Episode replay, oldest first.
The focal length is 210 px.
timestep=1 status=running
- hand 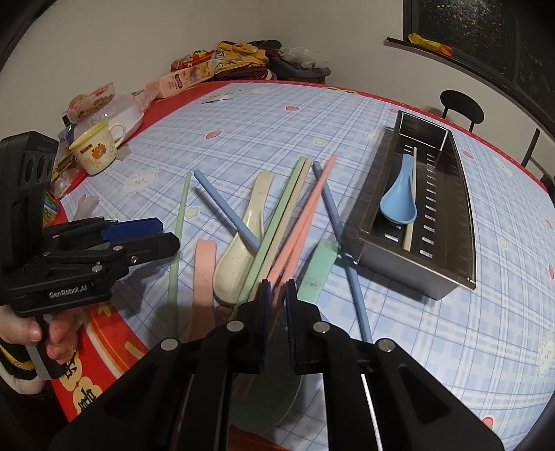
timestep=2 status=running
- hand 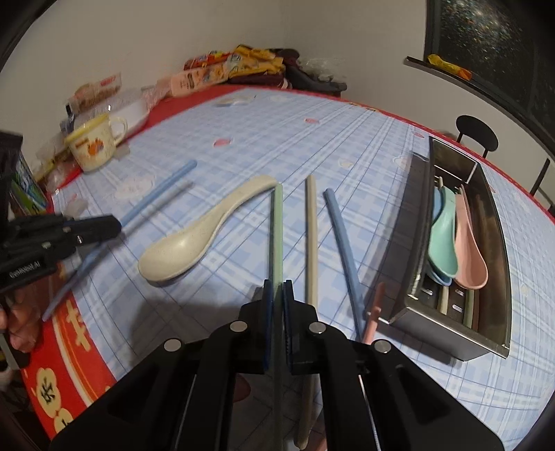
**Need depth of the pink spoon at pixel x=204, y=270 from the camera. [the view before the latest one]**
15.1 cm

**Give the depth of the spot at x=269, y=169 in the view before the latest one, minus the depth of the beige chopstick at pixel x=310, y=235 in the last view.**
7.5 cm

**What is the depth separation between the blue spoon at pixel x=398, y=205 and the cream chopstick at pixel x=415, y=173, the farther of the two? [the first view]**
3.6 cm

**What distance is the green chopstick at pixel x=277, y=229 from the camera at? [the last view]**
16.6 cm

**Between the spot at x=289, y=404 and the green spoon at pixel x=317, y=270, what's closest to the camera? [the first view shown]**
The spot at x=289, y=404

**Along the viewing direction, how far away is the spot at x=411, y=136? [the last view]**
32.2 cm

